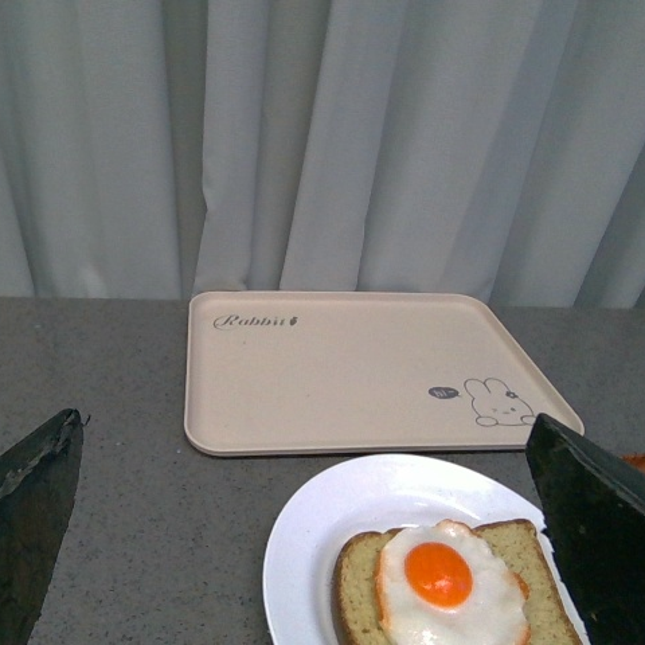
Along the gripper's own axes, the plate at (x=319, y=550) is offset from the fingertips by 3.7 centimeters right, 24.8 centimeters down and 16.4 centimeters forward.
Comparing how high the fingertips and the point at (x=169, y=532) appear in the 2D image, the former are higher.
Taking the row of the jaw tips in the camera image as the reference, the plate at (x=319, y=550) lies below it.
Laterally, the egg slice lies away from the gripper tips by 10.9 centimeters right.
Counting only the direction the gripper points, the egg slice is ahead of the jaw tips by 11.4 centimeters.
